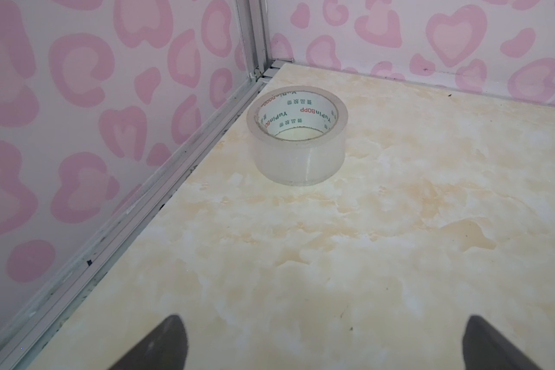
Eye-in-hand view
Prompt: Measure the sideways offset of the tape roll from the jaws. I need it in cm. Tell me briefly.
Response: Maybe 2.1 cm to the left.

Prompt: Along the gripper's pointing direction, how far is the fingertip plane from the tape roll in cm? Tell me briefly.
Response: 26.0 cm or so.

